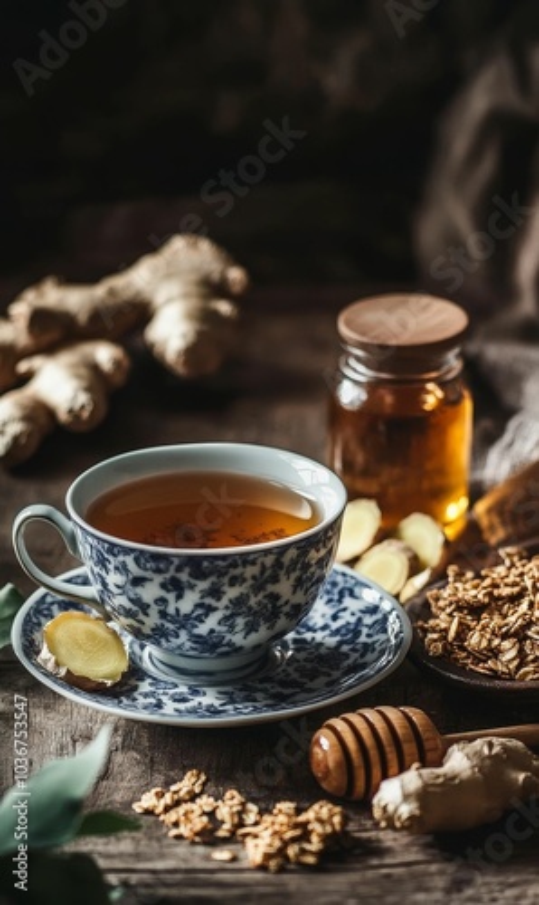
Input: Which of the blue and white saucer at (272,694) or the glass honey jar at (404,408) is the shorter distance from the camera?
Output: the blue and white saucer
Input: How long is it, the blue and white saucer at (272,694)?
Output: 14.0 centimeters
Input: To pick up the ginger slice at (84,652), how wide is it across?
Output: 3.4 centimeters
Input: Does the glass honey jar at (404,408) measure less than 4.4 centimeters from side to side?
Output: no
Input: What distance separates the blue and white teacup at (198,581) from the camera?
Output: 77.9 centimeters
Input: How wide is the blue and white teacup at (198,581) from the gripper's point of view?
Output: 11.3 centimeters
Input: What would a ruler say the glass honey jar at (404,408) is, lengthwise?
Output: 9.5 centimeters
